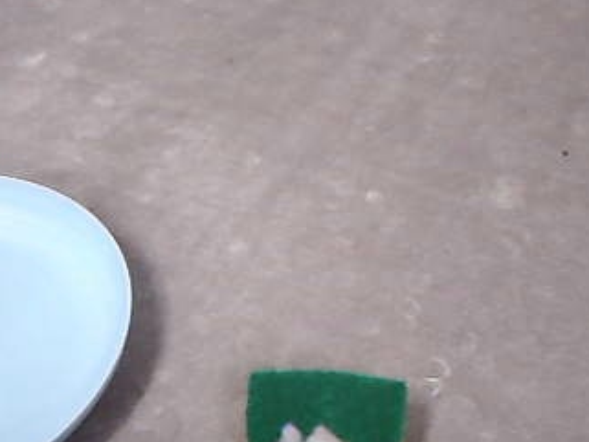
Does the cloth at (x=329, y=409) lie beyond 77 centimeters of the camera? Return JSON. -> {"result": false}
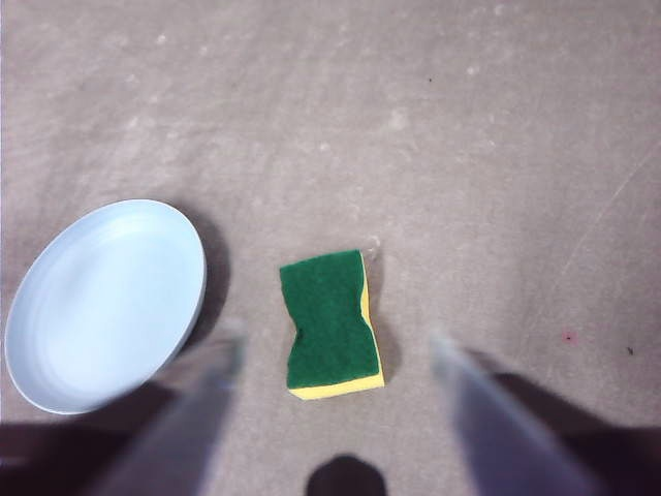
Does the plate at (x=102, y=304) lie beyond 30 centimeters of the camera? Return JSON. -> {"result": true}
